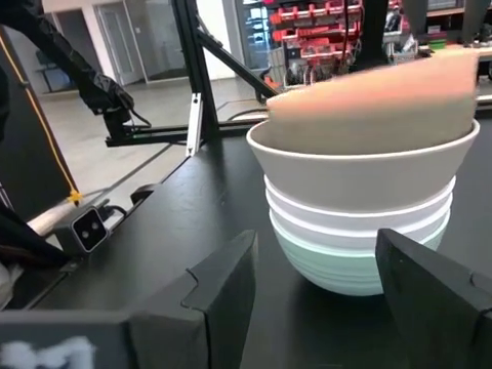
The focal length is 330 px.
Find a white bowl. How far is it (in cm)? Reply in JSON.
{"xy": [375, 182], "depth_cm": 19.4}
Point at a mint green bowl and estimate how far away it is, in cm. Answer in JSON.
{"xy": [342, 271], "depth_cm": 23.3}
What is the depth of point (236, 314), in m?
0.08
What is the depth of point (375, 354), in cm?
23.6
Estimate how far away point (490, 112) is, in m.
0.67
